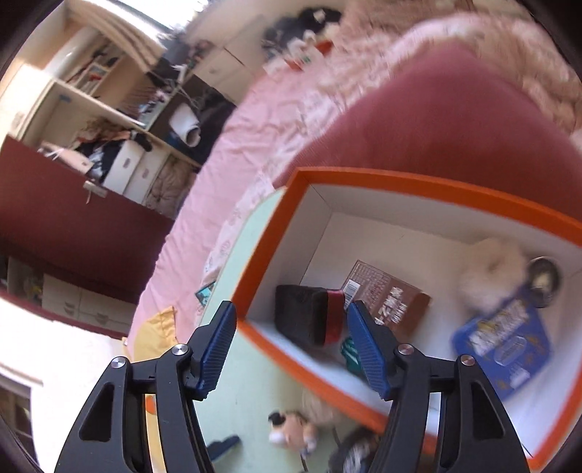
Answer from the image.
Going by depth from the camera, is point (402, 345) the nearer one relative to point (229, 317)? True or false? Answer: True.
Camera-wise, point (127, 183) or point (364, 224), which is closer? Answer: Point (364, 224).
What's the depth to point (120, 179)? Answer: 48.4 in.
